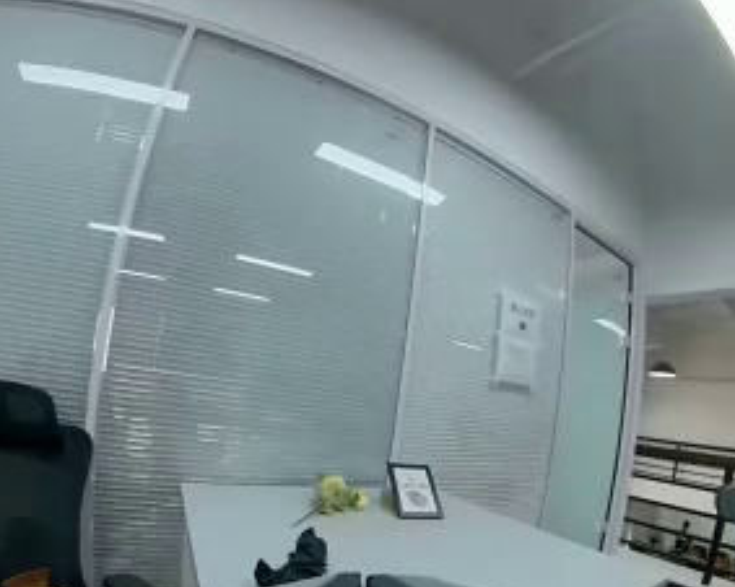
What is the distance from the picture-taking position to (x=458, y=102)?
206.6cm

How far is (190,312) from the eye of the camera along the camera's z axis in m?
1.224

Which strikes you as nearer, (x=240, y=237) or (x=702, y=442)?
(x=240, y=237)

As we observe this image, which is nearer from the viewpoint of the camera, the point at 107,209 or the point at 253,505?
the point at 253,505

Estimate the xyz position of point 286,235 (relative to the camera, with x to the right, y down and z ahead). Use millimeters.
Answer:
(-292, -219, 1445)

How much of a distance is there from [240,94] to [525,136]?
5.552 ft

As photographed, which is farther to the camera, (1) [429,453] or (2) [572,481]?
(2) [572,481]

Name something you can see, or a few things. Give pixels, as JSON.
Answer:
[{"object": "umbrella", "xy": [294, 562]}]

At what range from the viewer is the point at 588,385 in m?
2.392

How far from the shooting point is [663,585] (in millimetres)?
654

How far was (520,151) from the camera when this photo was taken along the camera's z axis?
2278mm

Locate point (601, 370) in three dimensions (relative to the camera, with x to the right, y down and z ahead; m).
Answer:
(1.661, 0.481, 2.511)

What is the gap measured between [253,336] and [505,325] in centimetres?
126.9

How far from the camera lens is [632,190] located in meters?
3.085

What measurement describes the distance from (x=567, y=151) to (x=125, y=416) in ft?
9.642

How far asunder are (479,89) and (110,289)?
2121 mm

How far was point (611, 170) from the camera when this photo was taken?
9.559ft

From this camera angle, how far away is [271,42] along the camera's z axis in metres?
1.536
